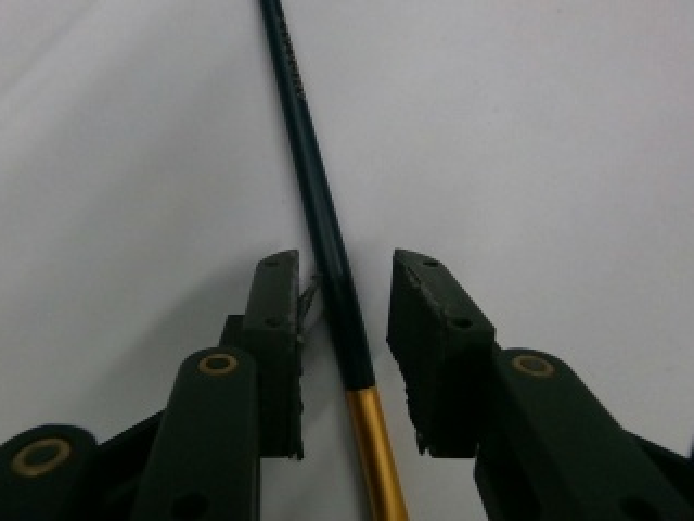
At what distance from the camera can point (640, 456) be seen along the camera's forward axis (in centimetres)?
5.6

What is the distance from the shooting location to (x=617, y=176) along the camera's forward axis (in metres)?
0.13

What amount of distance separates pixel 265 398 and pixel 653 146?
5.01 inches

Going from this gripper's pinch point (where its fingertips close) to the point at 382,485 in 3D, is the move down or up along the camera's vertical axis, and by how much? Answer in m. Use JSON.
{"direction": "down", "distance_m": 0.045}

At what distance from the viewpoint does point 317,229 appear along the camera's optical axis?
116mm

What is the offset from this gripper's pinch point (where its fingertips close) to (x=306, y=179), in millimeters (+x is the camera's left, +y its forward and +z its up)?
(10, 3, 28)

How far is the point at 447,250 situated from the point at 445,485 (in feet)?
0.19

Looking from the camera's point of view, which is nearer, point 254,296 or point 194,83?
point 254,296

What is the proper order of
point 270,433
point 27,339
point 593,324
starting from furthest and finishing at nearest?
point 593,324 > point 27,339 > point 270,433

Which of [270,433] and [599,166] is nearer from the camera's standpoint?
[270,433]

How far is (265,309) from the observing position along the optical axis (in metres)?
0.08

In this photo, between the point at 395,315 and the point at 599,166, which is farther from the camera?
the point at 599,166

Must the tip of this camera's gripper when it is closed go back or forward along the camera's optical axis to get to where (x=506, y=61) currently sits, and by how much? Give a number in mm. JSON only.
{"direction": "forward", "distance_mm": 18}

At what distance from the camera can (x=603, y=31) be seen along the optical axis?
0.451 feet

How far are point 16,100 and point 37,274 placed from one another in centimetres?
4.4

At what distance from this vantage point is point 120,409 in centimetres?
10.7

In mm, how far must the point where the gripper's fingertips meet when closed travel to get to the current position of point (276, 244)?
21

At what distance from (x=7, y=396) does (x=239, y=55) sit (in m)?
0.10

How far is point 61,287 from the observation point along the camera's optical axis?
0.11 m

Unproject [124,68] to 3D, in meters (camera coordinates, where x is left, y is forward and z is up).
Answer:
(0.057, 0.115, 0.049)

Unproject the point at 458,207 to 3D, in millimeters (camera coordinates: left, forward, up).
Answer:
(-29, 126, 14)

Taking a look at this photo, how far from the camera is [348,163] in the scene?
12.2 centimetres

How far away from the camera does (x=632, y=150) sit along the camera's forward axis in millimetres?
135

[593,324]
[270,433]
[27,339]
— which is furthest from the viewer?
[593,324]

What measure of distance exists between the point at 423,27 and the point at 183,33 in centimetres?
6.4

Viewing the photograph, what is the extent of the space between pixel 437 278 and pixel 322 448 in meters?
0.06

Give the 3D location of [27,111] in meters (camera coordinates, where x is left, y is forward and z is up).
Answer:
(0.080, 0.110, 0.037)
